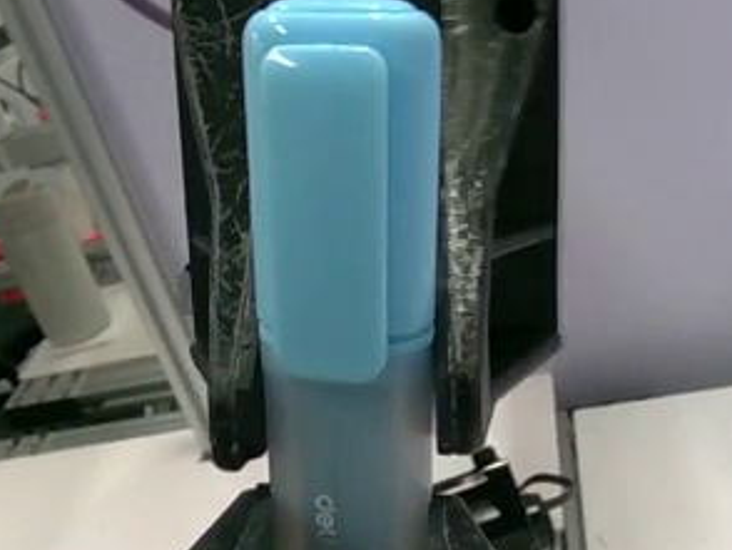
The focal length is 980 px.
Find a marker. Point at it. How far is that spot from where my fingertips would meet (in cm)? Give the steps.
Where the fingertips would meet: pixel (351, 517), depth ~ 14.9 cm
Marker: pixel (344, 68), depth ~ 11.2 cm
Forward = object depth - fingertip depth = 11.2 - 14.9 = -3.7 cm
Right of the fingertips ~ 0.1 cm
Down from the fingertips ~ -5.6 cm
Straight-line distance = sqrt(forward**2 + right**2 + down**2) = sqrt((-3.7)**2 + 0.1**2 + (-5.6)**2) = 6.7 cm
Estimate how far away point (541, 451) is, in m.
0.771
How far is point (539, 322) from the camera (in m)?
0.198
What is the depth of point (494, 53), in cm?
16.2
